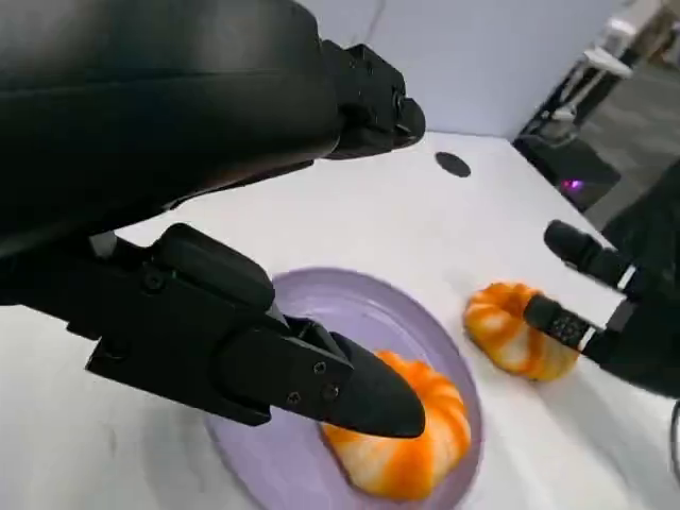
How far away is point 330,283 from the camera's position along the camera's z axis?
35.1cm

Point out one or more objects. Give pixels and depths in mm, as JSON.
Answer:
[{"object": "orange-and-white striped bread", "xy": [410, 447], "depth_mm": 243}, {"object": "lavender plate", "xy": [355, 308], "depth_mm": 353}]

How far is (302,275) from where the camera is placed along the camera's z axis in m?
0.337

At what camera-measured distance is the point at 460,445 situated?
0.257m

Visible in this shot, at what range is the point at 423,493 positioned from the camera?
24.7 cm

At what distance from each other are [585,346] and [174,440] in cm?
26.5

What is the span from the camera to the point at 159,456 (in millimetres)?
242

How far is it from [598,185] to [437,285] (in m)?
1.007

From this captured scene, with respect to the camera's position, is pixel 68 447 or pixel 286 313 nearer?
pixel 68 447

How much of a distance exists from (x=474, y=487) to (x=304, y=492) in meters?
0.123

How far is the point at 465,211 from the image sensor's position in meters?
0.510

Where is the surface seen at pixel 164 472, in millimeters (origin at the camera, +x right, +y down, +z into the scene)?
(-104, 124, 238)

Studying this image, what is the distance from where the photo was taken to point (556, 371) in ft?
1.128

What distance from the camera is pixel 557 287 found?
1.549 ft

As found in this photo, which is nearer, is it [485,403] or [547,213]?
[485,403]

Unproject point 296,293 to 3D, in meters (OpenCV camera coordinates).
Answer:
(-0.039, 0.030, 0.338)

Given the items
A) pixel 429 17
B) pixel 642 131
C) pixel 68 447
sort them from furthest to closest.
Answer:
pixel 642 131 → pixel 429 17 → pixel 68 447

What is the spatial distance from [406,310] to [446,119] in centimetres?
35.3
